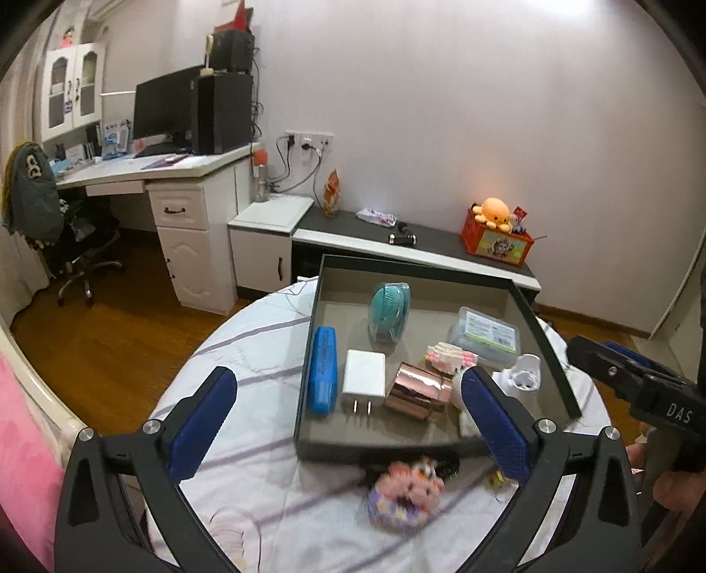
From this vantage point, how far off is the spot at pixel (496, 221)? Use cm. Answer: About 108.2 cm from the camera.
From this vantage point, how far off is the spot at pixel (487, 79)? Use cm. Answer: About 85.6 cm from the camera.
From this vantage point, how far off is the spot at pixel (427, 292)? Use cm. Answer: About 36.2 cm from the camera.
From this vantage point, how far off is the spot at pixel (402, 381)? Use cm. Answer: About 21.9 cm from the camera.
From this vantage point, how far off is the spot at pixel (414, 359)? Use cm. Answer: About 29.3 cm from the camera.
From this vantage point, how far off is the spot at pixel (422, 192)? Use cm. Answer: About 127.8 cm from the camera.
